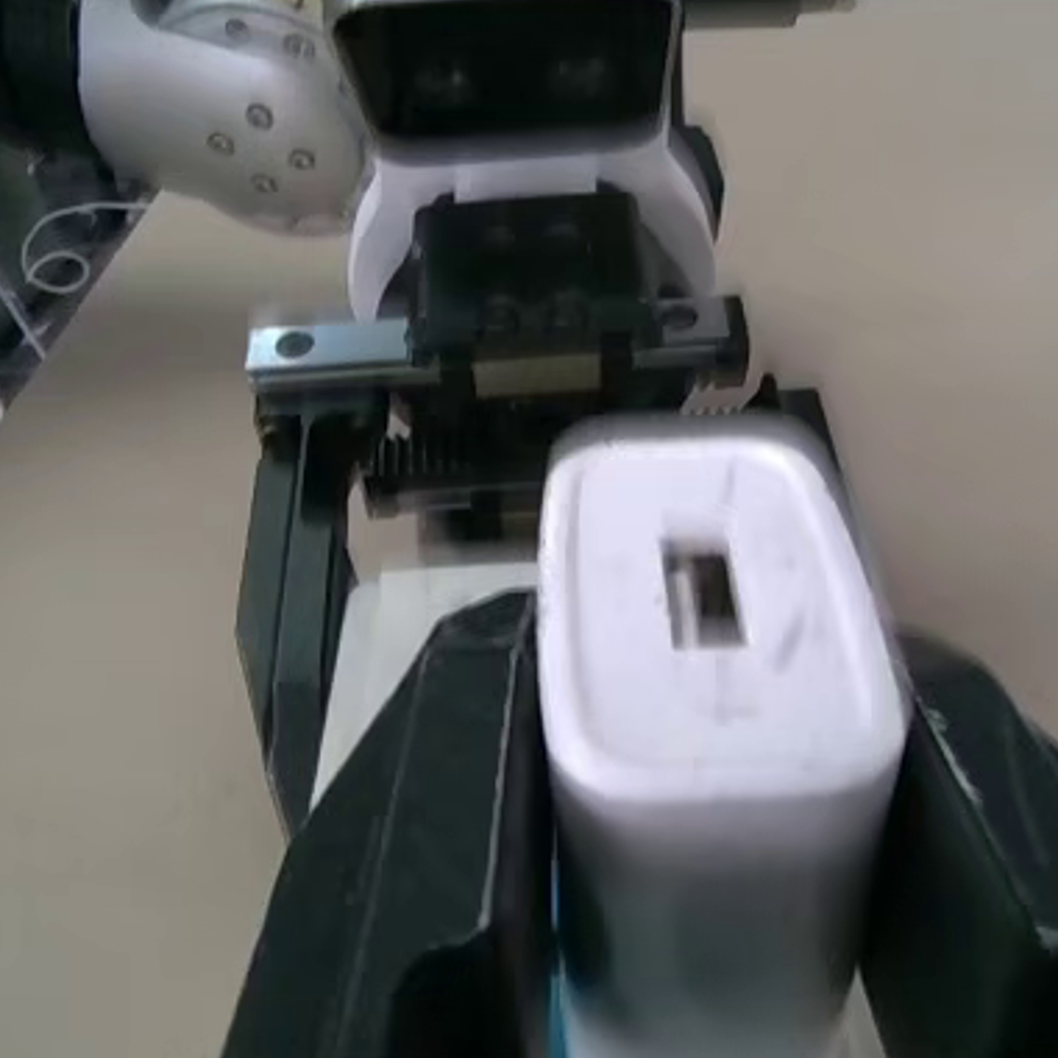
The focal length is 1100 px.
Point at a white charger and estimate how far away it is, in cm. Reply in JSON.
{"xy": [725, 708], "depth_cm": 7.1}
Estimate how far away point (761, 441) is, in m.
0.093
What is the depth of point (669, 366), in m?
0.166
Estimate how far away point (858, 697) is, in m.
0.071
